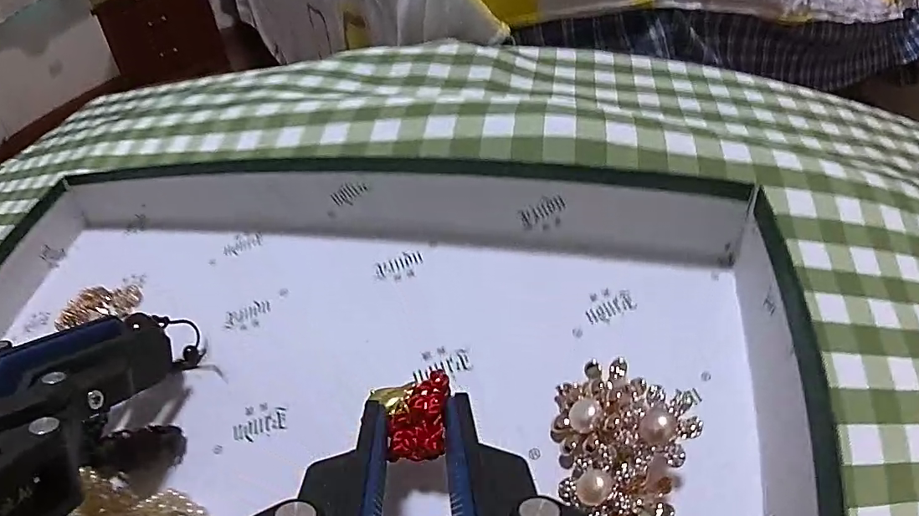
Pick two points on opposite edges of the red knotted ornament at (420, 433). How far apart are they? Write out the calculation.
Physical size ≈ 2.0 cm
Endpoints: (411, 385), (426, 460)
Size in pixels = √((426 - 411)² + (460 - 385)²) = 76 px
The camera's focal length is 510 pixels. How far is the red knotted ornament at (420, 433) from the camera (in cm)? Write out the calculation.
Depth = focal length × physical size / size in pixels = 510 × 2.0 / 76 = 13.4 cm
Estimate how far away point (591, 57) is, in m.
0.341
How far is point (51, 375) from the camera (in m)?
0.107
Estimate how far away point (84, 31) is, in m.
1.767
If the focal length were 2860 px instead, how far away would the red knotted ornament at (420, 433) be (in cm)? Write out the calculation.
Depth = focal length × physical size / size in pixels = 2860 × 2.0 / 76 = 75.3 cm
